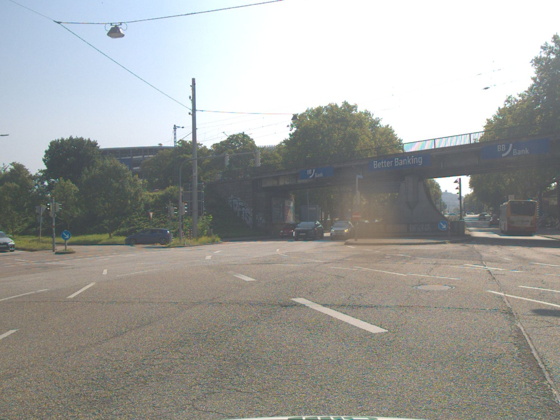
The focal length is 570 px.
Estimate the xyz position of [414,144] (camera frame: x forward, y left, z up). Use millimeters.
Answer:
(45376, -10918, 5080)

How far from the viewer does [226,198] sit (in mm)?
68075

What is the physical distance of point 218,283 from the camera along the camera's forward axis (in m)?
12.4

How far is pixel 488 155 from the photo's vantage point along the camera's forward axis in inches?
1559

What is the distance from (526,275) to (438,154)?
103ft

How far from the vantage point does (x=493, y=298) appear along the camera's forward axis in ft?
30.2

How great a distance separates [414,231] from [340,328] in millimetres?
36550

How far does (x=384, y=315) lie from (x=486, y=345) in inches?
77.5

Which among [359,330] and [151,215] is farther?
[151,215]

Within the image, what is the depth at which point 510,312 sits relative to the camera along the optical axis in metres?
8.05

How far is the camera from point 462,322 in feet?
23.7

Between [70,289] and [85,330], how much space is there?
545 cm

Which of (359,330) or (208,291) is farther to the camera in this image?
(208,291)

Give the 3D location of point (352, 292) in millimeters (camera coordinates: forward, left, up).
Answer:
(10368, -1334, -1438)

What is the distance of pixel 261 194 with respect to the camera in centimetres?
6293

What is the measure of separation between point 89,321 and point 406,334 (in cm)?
459

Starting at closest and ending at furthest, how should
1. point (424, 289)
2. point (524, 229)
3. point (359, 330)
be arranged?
point (359, 330), point (424, 289), point (524, 229)

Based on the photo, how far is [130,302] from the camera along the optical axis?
1012 cm

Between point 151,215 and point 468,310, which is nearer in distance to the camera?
point 468,310

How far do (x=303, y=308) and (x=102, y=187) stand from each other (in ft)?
182

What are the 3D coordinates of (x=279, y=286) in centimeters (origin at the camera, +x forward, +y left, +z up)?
(1151, 2, -148)

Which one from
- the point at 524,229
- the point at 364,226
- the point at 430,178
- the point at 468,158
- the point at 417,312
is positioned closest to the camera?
the point at 417,312

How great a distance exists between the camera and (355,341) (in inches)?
255
